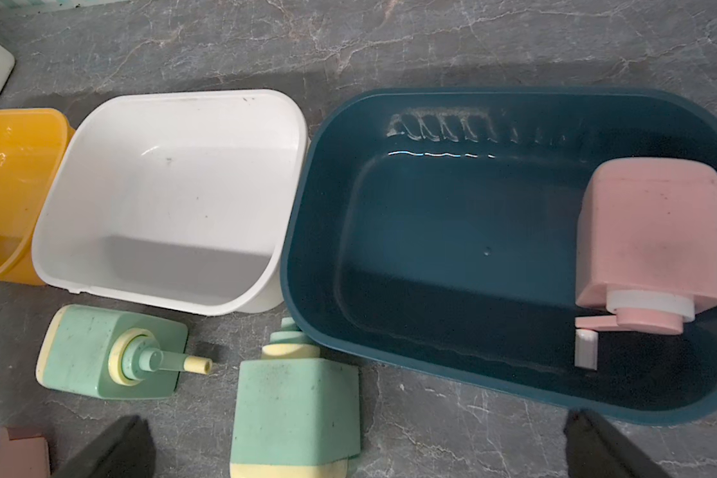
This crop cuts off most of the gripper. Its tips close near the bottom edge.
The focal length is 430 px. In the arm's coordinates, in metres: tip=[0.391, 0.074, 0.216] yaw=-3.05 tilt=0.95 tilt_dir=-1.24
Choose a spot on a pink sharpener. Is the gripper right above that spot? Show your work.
Pink sharpener: pixel (652, 267)
Going straight down, the gripper lands at: (458, 434)
Error right in the image ≈ 0.104 m
Error up in the image ≈ 0.067 m
Image right, in the arm's axes = (cos(yaw), sin(yaw)) = (cos(-3.05), sin(-3.05)) = (-0.996, -0.091)
Image up, in the arm's axes = (-sin(yaw), cos(yaw)) = (0.091, -0.996)
Move = error right * image right + error up * image up = 0.104 * (-0.996, -0.091) + 0.067 * (0.091, -0.996) = (-0.097, -0.076) m
Goal = tip + move = (0.391, 0.074) + (-0.097, -0.076) = (0.294, -0.002) m
Length of the move = sqrt((-0.097)^2 + (-0.076)^2) = 0.123 m
Lined up (within 0.02 m)? 0.123 >= 0.02, so no
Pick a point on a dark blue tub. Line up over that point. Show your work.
Dark blue tub: pixel (429, 262)
Going straight down, the gripper lands at: (458, 434)
Error right in the image ≈ -0.010 m
Error up in the image ≈ 0.105 m
Image right, in the arm's axes = (cos(yaw), sin(yaw)) = (cos(-3.05), sin(-3.05)) = (-0.996, -0.091)
Image up, in the arm's axes = (-sin(yaw), cos(yaw)) = (0.091, -0.996)
Move = error right * image right + error up * image up = -0.010 * (-0.996, -0.091) + 0.105 * (0.091, -0.996) = (0.020, -0.104) m
Goal = tip + move = (0.391, 0.074) + (0.020, -0.104) = (0.411, -0.030) m
Length of the move = sqrt(0.020^2 + (-0.104)^2) = 0.106 m
Lined up to begin with (within 0.02 m)? 0.106 >= 0.02, so no
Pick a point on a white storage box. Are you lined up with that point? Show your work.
White storage box: pixel (163, 219)
Going straight down, the gripper lands at: (458, 434)
Error right in the image ≈ -0.263 m
Error up in the image ≈ 0.170 m
Image right, in the arm's axes = (cos(yaw), sin(yaw)) = (cos(-3.05), sin(-3.05)) = (-0.996, -0.091)
Image up, in the arm's axes = (-sin(yaw), cos(yaw)) = (0.091, -0.996)
Move = error right * image right + error up * image up = -0.263 * (-0.996, -0.091) + 0.170 * (0.091, -0.996) = (0.277, -0.145) m
Goal = tip + move = (0.391, 0.074) + (0.277, -0.145) = (0.668, -0.071) m
Length of the move = sqrt(0.277^2 + (-0.145)^2) = 0.313 m
Lined up (within 0.02 m)? 0.313 >= 0.02, so no
